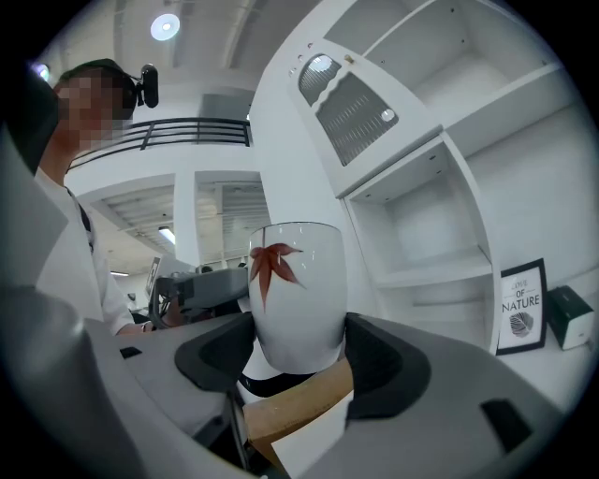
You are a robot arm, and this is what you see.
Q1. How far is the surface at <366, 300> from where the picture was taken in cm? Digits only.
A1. 61.7

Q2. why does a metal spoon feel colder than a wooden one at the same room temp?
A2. Metal conducts heat away from your hand faster than wood does, so it feels colder.

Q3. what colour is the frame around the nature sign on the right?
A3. The frame is black.

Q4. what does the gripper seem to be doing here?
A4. It seems to be holding a cup between its two jaws, perhaps to move it somewhere.

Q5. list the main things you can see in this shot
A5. There's a cup, gripper jaws, a person with a head-mounted device, shelves, a framed sign, a dark green box and a balcony railing.

